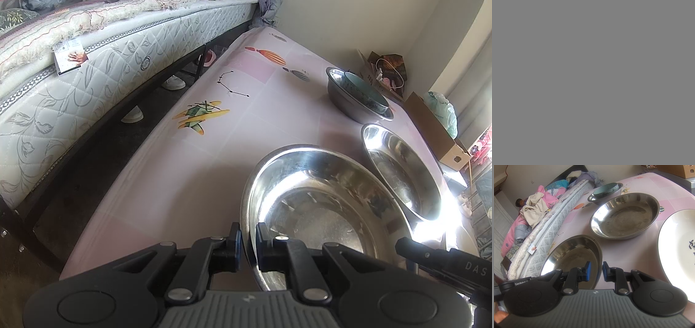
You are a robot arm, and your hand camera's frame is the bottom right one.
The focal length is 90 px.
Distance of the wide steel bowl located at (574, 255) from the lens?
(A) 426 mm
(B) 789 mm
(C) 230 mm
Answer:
C
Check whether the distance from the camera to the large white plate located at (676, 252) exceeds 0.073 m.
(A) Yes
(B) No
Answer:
A
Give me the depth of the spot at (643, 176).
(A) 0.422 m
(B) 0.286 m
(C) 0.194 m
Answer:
A
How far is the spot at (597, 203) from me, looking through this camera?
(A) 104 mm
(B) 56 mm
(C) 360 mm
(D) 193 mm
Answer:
C
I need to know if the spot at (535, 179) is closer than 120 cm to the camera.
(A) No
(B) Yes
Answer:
A
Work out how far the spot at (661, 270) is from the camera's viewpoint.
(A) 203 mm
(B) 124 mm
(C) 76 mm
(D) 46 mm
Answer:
B
